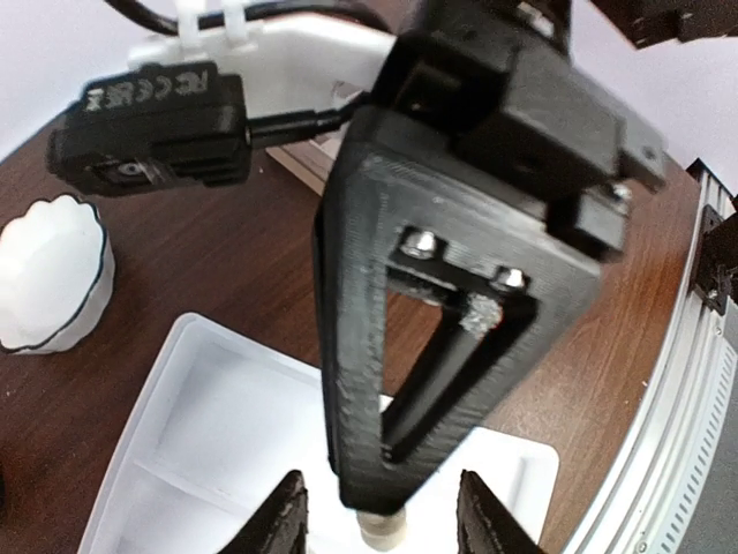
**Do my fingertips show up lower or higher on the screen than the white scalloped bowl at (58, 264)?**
lower

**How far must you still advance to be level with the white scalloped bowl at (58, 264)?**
18.1 cm

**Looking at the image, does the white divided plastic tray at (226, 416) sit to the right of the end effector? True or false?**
false

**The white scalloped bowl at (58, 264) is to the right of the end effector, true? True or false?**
false

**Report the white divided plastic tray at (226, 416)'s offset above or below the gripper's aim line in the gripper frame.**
9.4 cm down

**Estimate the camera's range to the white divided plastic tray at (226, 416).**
24.4 cm

